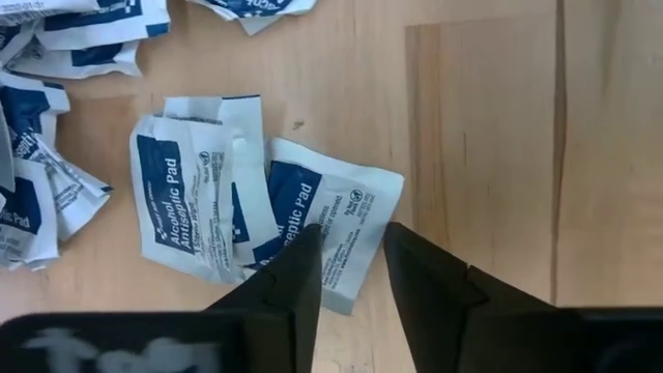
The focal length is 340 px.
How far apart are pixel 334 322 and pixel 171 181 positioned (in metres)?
0.071

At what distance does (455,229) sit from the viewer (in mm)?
108

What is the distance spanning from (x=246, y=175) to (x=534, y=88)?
90 mm

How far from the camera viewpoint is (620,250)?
106 mm

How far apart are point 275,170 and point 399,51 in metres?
0.052

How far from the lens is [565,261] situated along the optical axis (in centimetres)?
10.8

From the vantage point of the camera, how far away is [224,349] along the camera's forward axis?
36mm

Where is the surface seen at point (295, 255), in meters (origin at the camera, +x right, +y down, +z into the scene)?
(-0.008, 0.016, 0.081)

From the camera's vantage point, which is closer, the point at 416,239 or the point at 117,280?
the point at 416,239

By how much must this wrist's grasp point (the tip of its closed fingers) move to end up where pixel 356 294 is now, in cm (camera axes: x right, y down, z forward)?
(-0.1, 1.8, 0.5)

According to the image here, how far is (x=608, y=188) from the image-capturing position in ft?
0.337

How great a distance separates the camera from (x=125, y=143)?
0.109 meters

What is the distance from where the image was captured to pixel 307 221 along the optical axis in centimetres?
11.0

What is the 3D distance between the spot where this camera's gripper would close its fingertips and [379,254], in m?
0.007

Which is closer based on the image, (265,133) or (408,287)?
(408,287)

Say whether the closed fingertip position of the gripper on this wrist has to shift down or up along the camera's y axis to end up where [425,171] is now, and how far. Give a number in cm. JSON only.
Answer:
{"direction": "up", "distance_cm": 2.3}

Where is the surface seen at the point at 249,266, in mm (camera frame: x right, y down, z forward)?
(-27, 26, 112)

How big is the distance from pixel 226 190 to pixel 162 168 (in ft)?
0.075

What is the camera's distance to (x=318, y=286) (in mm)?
89

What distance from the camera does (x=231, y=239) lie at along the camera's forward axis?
109 mm

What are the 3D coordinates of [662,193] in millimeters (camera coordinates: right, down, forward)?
(102, 2, 102)

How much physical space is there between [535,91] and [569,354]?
84 mm

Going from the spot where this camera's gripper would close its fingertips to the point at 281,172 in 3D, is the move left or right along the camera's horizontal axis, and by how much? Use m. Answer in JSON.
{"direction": "left", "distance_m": 0.026}
